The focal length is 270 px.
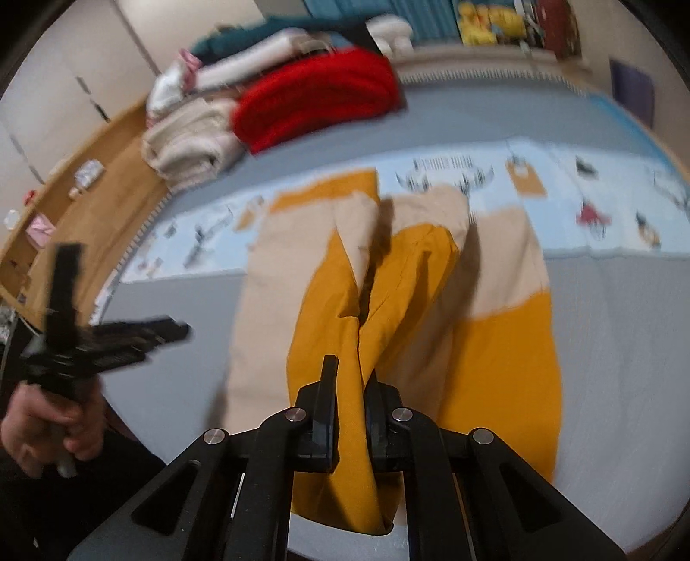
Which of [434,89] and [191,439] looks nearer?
[191,439]

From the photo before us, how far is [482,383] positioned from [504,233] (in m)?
0.161

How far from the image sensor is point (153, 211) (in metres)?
1.044

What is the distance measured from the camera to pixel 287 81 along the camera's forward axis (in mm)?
596

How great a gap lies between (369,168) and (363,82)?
338mm

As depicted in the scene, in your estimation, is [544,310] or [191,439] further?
[191,439]

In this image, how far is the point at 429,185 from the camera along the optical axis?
1.390 feet

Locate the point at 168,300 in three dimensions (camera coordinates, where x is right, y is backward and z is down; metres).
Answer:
(-0.417, -0.530, 0.019)

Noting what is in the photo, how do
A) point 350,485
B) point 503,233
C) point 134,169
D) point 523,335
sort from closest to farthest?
point 350,485, point 523,335, point 503,233, point 134,169

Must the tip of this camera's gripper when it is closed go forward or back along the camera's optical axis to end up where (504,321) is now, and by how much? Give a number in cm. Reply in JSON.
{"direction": "forward", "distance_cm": 8.1}

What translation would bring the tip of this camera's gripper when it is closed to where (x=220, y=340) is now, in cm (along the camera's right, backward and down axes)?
(-20.2, -26.0, 4.1)

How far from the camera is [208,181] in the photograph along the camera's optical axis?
3.078ft

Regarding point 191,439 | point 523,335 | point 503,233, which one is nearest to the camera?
point 523,335

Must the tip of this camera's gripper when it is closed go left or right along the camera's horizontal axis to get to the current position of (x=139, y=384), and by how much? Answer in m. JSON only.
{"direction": "left", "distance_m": 0.432}

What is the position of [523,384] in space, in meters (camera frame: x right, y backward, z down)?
(0.146, -0.175, 0.076)

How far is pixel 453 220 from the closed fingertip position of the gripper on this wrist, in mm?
169

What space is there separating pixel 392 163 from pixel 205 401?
1.820 ft

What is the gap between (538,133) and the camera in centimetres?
41.3

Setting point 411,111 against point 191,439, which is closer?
point 191,439

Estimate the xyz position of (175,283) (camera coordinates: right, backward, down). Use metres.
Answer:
(-0.418, -0.558, -0.021)

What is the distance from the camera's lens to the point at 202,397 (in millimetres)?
335

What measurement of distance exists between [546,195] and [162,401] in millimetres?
732

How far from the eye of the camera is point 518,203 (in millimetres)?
331

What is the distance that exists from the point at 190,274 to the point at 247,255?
0.594ft

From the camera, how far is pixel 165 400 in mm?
358

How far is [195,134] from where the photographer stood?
812 millimetres

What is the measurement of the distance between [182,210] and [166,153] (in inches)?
13.38
